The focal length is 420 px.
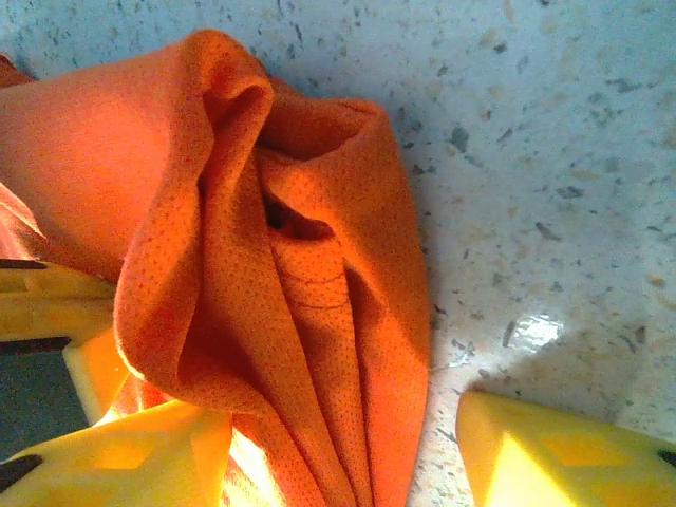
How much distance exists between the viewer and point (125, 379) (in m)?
0.134

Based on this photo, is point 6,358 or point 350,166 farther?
point 6,358

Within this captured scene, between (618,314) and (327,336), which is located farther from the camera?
(327,336)

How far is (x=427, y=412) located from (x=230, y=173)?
0.233 ft

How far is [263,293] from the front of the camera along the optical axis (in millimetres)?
78

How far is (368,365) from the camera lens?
0.292 ft

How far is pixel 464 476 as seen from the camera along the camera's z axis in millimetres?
99

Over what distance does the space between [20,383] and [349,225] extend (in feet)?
0.324

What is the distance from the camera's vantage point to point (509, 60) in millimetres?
61

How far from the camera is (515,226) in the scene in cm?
6.9

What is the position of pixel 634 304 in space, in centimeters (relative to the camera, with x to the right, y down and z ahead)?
(4.5, 0.7, 6.3)

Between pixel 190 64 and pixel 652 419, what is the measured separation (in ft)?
0.312

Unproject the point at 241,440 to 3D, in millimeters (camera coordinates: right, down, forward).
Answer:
(-22, 42, 94)

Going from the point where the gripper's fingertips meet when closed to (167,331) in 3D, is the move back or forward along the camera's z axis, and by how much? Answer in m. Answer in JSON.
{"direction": "back", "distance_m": 0.019}

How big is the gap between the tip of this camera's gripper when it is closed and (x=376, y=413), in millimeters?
7

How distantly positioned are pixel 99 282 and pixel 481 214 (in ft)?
0.433

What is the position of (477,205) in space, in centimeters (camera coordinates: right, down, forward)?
(2.4, -0.9, 7.2)

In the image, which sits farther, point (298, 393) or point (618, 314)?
point (298, 393)

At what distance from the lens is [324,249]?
0.251 feet

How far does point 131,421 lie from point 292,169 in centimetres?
5.4

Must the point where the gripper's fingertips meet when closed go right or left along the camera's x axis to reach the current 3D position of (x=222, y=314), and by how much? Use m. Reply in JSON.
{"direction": "left", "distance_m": 0.024}

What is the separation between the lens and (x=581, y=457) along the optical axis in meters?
0.068

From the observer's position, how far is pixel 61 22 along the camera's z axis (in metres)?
0.134

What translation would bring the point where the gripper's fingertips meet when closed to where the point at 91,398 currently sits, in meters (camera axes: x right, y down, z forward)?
(-0.076, 0.008, 0.029)

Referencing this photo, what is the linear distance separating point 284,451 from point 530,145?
0.255 ft
